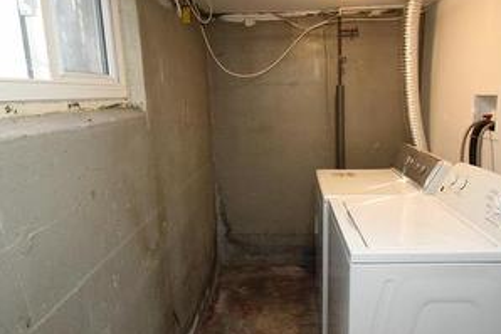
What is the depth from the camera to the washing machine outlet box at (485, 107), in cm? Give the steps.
Edge pixels: (479, 93), (479, 120)
True span parallel to the image plane ≈ 13.9 cm
Span in pixels = 120 − 93 = 27 px
Focal length ≈ 380 px
Depth = focal length × true span / span in pixels = 380 × 13.9 / 27 = 195.6 cm
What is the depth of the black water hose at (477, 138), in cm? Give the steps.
Edge pixels: (485, 114), (476, 166)
True span parallel to the image plane ≈ 26.7 cm
Span in pixels = √((485 − 476)² + (166 − 114)²) = 53 px
Depth = focal length × true span / span in pixels = 380 × 26.7 / 53 = 191.4 cm
